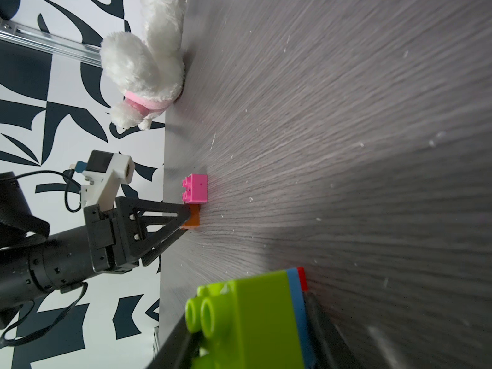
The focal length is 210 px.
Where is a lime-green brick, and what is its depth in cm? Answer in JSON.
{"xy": [227, 319], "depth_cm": 6.5}
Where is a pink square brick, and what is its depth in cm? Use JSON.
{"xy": [195, 183], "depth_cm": 25.1}
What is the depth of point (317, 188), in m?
0.10
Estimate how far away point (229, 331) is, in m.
0.07
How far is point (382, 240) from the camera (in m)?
0.08
